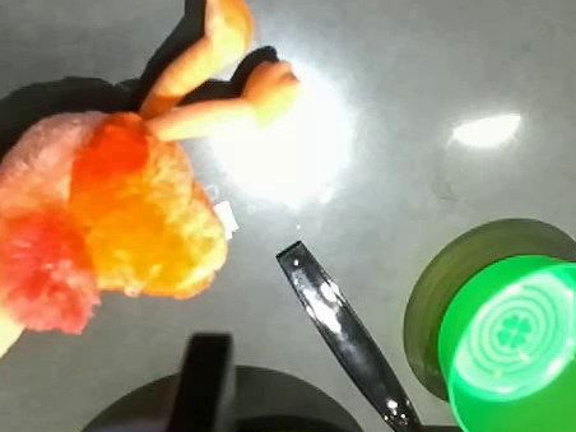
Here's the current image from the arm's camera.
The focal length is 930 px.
**Question:** Estimate the distance between the camera and the spot at pixel (302, 412).
**Answer:** Looks like 20.9 in.

**Question:** Estimate the distance between the camera and the spot at pixel (231, 277).
**Answer:** Looks like 19.4 in.

**Question:** Estimate the distance between the camera and the spot at pixel (446, 287).
**Answer:** Looks like 20.8 in.

**Question:** Estimate the distance between the camera and the spot at pixel (560, 379).
**Answer:** Looks like 22.3 in.

**Question:** Estimate the distance between the camera and the spot at pixel (279, 26).
**Answer:** Looks like 18.1 in.

**Question:** Estimate the distance between the camera and the spot at pixel (535, 12).
**Answer:** Looks like 19.3 in.

